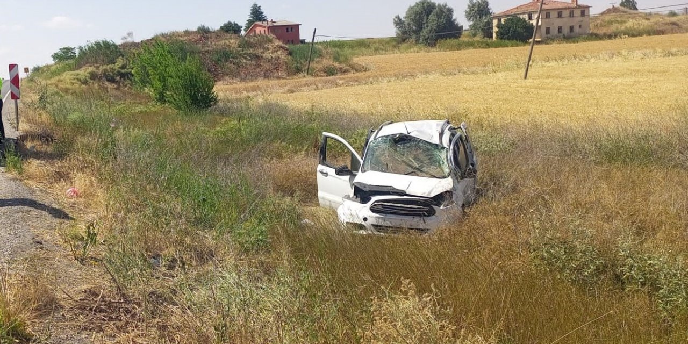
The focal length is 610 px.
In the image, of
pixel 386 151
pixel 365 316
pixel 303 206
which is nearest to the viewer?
pixel 365 316

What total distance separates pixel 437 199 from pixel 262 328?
4006 millimetres

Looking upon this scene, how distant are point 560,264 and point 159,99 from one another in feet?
72.1

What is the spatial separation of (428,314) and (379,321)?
425 millimetres

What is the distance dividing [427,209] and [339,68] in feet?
181

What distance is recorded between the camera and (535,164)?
35.9 feet

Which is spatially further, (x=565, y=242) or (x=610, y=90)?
(x=610, y=90)

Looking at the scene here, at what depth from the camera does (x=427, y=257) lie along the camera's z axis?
5.80m

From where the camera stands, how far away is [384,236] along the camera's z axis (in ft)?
22.3

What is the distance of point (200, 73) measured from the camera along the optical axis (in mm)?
22422

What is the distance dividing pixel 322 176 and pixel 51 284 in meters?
4.85

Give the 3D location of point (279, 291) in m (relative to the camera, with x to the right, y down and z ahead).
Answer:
(-0.51, 0.93, 4.76)

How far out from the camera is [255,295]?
4.74m

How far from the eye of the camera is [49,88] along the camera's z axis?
104 ft

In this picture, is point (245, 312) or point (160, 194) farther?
point (160, 194)

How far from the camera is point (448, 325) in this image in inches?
161

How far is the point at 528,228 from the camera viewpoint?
6570 mm

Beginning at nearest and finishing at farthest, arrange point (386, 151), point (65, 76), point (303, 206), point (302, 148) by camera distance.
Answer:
point (386, 151), point (303, 206), point (302, 148), point (65, 76)

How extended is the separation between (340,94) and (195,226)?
31.9m

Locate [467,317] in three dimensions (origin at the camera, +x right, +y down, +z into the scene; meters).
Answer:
(0.95, 1.12, 4.66)

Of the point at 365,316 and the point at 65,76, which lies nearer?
the point at 365,316

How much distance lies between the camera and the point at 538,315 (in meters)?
4.68

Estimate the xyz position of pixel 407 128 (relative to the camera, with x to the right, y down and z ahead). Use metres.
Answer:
(0.97, -0.67, 9.29)
